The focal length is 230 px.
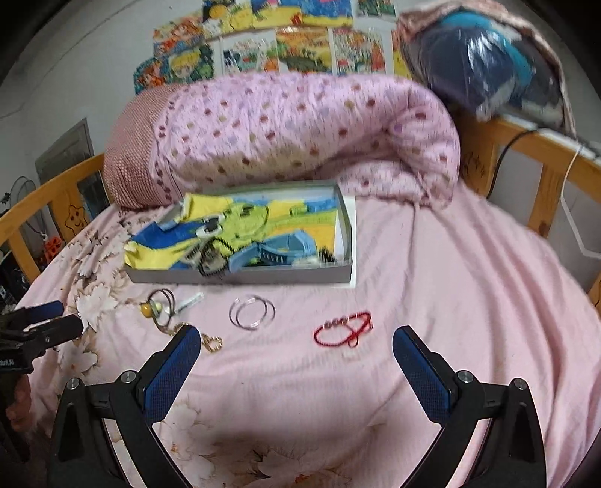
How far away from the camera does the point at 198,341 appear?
0.10 m

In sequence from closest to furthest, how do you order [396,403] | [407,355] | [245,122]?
[407,355], [396,403], [245,122]

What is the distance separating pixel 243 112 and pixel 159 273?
0.36 meters

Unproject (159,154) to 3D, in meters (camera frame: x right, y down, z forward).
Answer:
(-0.314, -0.245, 0.420)

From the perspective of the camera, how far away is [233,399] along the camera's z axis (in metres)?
0.17

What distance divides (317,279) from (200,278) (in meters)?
0.15

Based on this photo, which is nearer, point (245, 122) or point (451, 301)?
point (451, 301)

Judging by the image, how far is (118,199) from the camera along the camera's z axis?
19.33 inches

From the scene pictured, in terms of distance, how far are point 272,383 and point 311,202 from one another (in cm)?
35.3

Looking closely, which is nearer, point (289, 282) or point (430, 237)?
point (289, 282)

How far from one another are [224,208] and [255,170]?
4.11 inches

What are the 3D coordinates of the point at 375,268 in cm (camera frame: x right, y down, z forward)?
(10.0, 0.9, 28.1)

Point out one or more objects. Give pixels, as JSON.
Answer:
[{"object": "red bead bracelet", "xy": [344, 329]}]

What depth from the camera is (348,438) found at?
0.13 m

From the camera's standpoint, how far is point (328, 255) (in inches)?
10.29

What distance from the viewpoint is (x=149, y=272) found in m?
0.29

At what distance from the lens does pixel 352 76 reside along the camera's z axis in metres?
0.37

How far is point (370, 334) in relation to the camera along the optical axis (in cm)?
20.9
